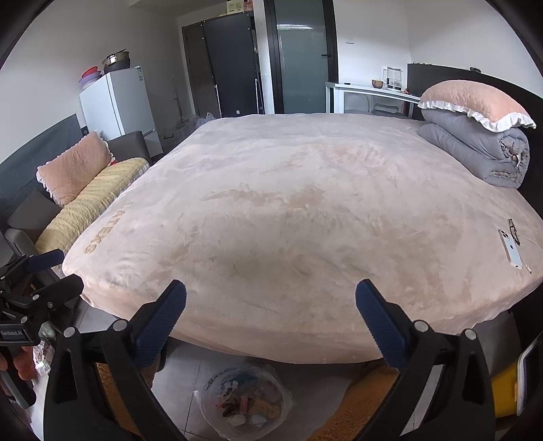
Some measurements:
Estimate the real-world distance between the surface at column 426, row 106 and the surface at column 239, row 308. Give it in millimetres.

1380 mm

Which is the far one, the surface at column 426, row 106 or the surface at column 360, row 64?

the surface at column 360, row 64

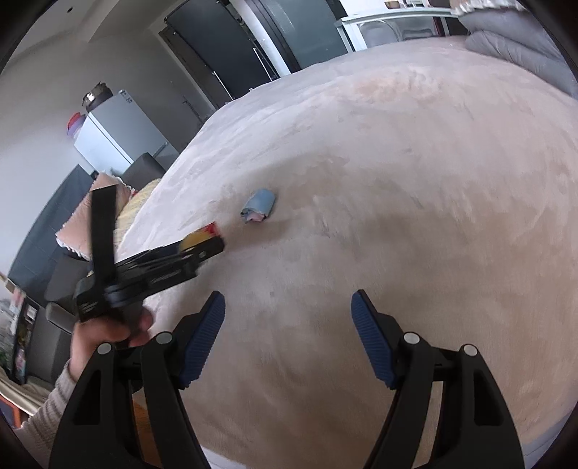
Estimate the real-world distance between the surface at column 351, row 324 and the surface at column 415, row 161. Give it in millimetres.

207 mm

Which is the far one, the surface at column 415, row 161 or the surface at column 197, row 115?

the surface at column 197, row 115

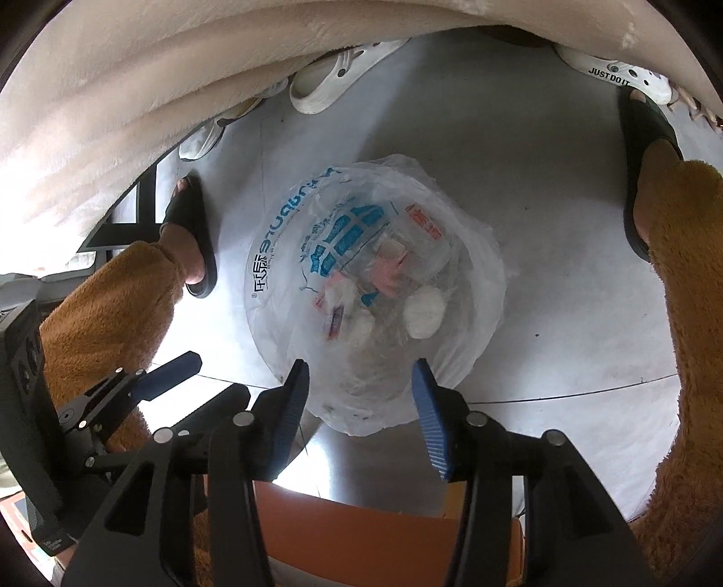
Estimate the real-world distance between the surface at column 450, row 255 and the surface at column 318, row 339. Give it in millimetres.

193 mm

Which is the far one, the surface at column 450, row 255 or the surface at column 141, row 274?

the surface at column 141, row 274

